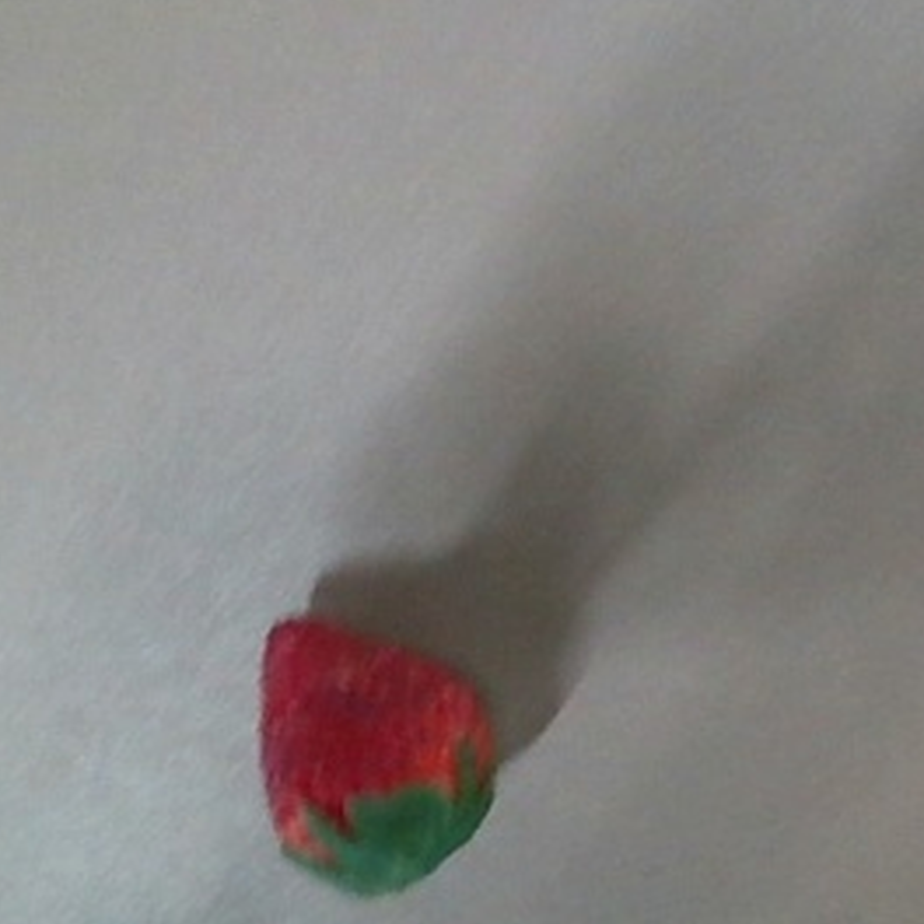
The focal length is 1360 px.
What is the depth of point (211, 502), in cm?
19.1
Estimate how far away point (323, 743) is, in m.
0.180
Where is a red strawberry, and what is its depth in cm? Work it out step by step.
Pixel: (376, 733)
Endpoints: (379, 642), (379, 890)
Apparent span = 890 - 642 = 248 px
Actual span ≈ 3.3 cm
Depth = focal length · actual span / apparent span = 1360 · 3.3 / 248 = 18.1 cm
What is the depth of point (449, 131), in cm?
17.5
